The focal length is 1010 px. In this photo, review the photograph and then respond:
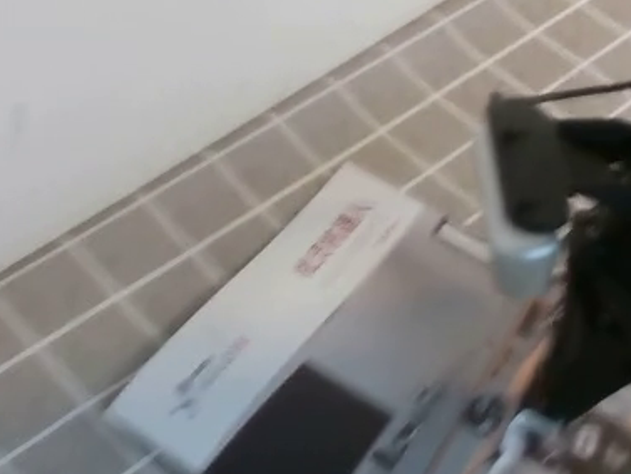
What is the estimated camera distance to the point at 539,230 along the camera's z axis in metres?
0.354

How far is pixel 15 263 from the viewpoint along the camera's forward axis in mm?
546

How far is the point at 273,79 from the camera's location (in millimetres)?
605

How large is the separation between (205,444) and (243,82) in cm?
22.2

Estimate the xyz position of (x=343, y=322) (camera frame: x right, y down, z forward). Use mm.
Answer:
(14, 43, 507)

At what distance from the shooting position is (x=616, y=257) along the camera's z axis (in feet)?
1.308

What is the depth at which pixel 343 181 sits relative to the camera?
573 millimetres

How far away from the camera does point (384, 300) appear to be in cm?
51.8

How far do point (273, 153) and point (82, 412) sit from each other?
19.5cm

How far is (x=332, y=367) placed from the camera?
490mm

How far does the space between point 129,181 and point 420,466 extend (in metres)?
0.234

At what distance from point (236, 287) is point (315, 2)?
0.179 metres

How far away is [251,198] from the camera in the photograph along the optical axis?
0.580 metres

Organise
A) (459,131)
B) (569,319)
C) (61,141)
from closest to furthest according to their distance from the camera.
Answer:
1. (569,319)
2. (61,141)
3. (459,131)

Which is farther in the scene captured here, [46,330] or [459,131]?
[459,131]

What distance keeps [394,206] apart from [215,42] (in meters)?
0.132

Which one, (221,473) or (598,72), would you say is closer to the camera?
(221,473)

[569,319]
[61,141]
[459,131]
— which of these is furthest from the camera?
[459,131]

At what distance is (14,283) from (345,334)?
0.181 meters

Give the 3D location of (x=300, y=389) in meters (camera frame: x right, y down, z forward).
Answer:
(-0.007, 0.073, 0.481)

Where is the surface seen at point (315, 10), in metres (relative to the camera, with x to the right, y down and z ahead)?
(0.000, -0.131, 0.594)

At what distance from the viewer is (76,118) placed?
0.507 metres
